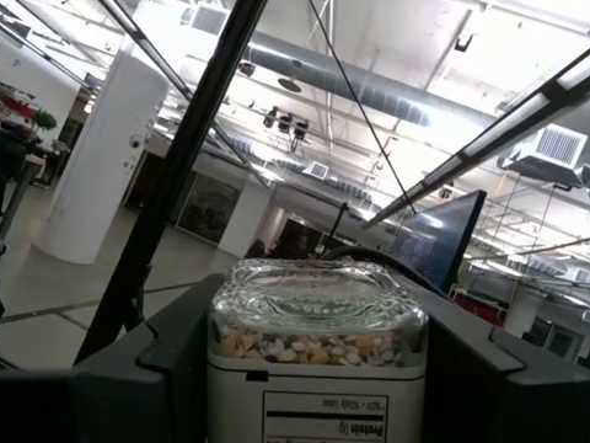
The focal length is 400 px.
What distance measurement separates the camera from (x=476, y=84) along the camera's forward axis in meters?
3.31

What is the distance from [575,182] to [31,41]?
6.20m

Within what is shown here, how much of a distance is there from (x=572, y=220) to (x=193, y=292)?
541.6 cm

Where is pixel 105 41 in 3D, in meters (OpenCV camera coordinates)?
(-2.403, -2.276, 4.876)

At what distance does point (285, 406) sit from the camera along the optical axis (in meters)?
0.07

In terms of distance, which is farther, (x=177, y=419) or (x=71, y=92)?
(x=71, y=92)

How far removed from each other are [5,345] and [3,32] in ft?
14.73

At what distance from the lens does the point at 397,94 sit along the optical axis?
10.855 feet

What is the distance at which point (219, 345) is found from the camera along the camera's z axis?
73mm

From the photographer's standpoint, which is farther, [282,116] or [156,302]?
[282,116]

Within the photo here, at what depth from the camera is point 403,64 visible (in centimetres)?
344.9

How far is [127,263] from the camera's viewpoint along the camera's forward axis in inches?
23.08

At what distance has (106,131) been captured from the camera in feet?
12.99

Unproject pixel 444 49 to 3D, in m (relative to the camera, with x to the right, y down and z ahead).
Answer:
(1.126, -1.299, 3.106)

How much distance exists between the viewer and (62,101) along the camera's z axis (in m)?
5.01

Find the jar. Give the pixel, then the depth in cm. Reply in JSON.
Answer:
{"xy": [316, 332], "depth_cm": 7.4}

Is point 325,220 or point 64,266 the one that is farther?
point 325,220

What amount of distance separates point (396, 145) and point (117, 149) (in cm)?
317.5
